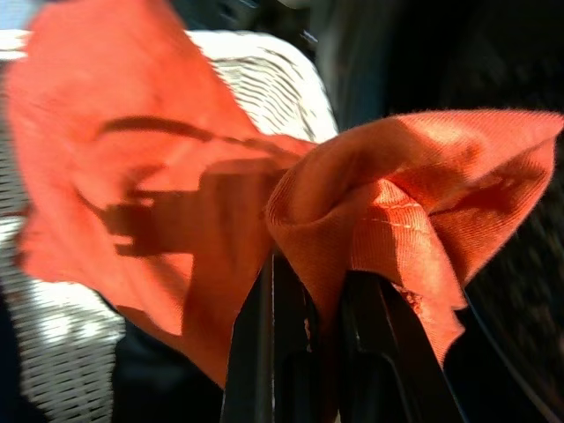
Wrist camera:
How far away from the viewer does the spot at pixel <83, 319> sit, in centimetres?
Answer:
Roughly 20 centimetres.
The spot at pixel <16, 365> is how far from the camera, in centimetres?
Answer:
Roughly 18 centimetres.
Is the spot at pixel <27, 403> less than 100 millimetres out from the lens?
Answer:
no
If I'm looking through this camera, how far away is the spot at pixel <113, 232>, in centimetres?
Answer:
16 centimetres or so.
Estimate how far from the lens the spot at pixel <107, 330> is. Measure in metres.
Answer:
The camera is 0.20 metres from the spot at pixel <107, 330>.
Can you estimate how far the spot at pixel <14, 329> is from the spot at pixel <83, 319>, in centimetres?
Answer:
approx 3 centimetres
